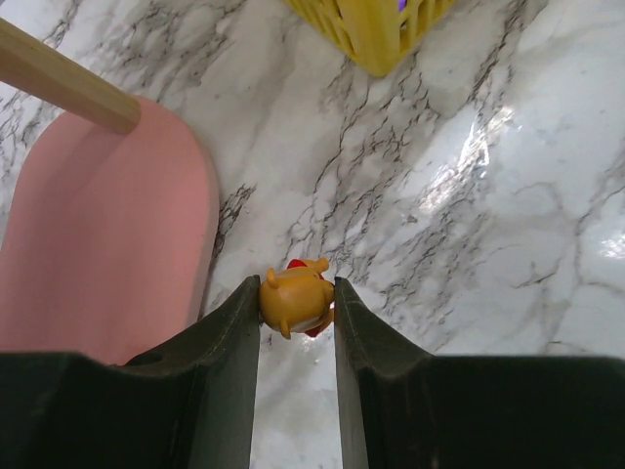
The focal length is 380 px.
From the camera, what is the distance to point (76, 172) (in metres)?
0.296

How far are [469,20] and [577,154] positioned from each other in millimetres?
116

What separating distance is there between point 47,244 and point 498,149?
0.341 meters

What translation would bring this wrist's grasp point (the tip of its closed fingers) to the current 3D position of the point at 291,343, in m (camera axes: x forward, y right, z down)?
(0.125, -0.011, 0.056)

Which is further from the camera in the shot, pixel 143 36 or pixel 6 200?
pixel 6 200

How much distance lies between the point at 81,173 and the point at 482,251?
0.988 feet

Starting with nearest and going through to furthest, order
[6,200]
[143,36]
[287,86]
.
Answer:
1. [287,86]
2. [143,36]
3. [6,200]

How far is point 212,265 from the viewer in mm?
294

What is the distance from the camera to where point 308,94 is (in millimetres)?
285

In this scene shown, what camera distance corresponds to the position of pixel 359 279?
266mm

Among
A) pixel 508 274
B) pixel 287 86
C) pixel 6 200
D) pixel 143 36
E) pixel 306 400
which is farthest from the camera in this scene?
pixel 6 200

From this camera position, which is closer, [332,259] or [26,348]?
[332,259]

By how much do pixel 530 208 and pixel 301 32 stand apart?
0.208 meters

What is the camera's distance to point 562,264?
0.236 m

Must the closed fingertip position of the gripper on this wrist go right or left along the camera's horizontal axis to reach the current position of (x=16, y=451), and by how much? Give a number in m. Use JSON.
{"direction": "left", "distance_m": 0.017}

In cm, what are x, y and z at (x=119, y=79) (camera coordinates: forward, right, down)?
(32.9, -17.0, -13.8)

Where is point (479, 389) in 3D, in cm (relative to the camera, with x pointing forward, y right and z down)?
(3.2, 1.4, 1.3)

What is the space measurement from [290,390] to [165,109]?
22.4cm

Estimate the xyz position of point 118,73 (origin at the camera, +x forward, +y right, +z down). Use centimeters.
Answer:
(32.9, -17.1, -14.4)

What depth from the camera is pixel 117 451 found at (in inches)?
1.46

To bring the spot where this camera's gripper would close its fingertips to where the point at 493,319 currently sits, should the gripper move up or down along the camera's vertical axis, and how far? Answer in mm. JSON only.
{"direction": "down", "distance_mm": 33}

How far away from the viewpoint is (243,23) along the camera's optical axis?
30.3cm

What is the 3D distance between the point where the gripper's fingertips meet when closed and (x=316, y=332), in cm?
1.9

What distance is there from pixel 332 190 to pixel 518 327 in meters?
0.152

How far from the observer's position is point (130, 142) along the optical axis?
0.286 metres

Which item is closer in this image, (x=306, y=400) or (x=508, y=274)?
(x=508, y=274)

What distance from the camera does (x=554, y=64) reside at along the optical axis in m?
0.246
